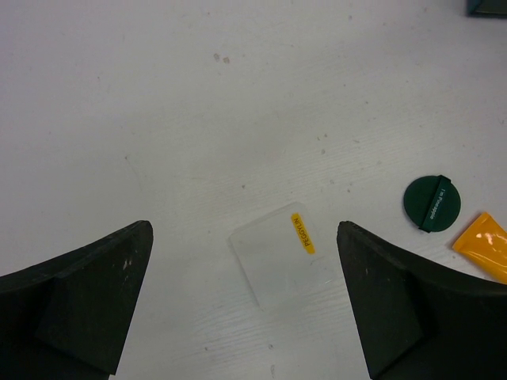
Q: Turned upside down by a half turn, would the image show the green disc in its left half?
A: yes
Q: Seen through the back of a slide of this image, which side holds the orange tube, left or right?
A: left
